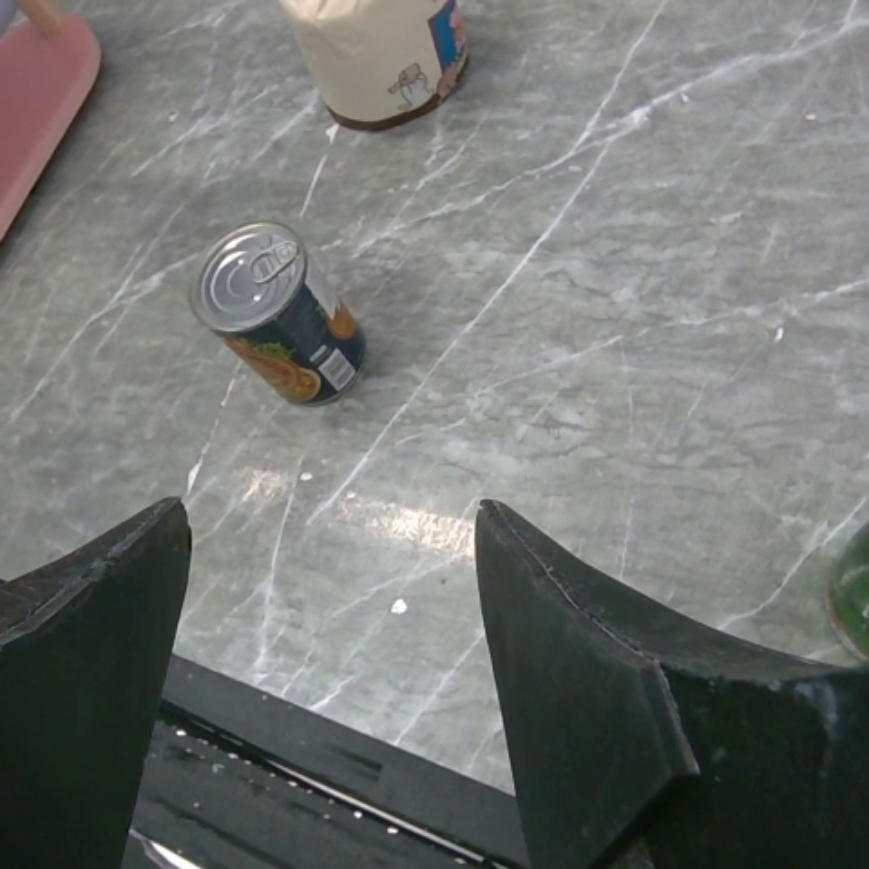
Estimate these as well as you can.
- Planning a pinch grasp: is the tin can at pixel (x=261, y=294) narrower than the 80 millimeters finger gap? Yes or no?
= yes
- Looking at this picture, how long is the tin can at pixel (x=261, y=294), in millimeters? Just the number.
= 122
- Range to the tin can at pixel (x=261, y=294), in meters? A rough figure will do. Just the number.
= 0.40
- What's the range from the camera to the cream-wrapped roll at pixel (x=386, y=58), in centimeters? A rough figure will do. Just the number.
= 50
